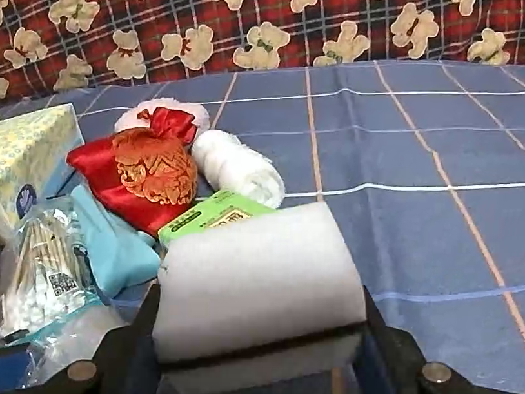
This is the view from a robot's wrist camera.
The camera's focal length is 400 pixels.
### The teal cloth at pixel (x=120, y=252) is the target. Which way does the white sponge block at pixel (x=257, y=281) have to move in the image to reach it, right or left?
Left.

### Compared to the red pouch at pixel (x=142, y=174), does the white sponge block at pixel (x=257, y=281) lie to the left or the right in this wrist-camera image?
Right.

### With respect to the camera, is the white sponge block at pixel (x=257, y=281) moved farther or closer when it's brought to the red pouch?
Farther.

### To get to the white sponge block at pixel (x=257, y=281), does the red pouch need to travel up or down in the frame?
Down.

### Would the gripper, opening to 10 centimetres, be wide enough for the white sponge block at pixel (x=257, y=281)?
Yes.

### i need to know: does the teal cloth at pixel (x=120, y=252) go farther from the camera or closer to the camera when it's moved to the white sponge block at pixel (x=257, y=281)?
Closer.

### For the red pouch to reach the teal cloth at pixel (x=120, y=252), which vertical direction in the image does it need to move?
Down.

